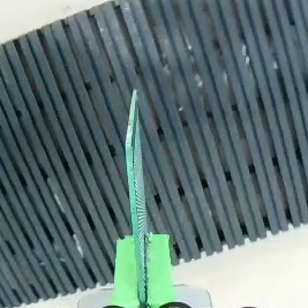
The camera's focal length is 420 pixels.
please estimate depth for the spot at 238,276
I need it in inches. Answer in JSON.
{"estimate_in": 12.2}
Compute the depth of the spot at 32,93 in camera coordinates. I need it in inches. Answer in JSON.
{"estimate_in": 9.8}
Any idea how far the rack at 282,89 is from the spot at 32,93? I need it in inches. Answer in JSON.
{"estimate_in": 6.0}
